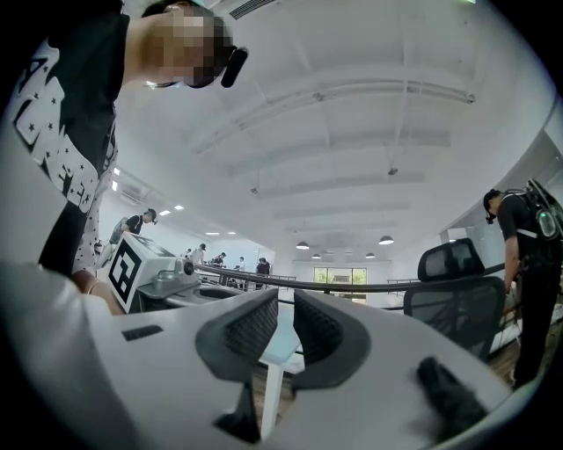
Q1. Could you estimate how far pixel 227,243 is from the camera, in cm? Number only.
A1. 603.7

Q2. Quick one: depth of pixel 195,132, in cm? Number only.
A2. 215.9

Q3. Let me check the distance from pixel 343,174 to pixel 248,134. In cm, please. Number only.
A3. 262.8

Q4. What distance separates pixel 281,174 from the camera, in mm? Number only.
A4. 3659

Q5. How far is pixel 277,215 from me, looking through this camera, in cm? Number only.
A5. 598.1

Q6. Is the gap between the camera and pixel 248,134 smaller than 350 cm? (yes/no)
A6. Yes.

